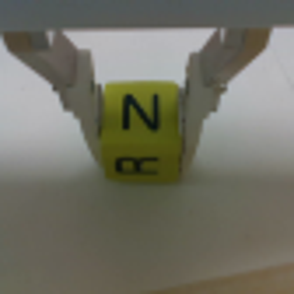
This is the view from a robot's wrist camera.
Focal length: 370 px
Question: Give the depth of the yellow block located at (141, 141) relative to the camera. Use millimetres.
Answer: 152 mm

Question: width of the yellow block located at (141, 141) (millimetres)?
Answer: 31 mm

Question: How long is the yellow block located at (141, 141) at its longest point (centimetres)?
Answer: 4.5 cm

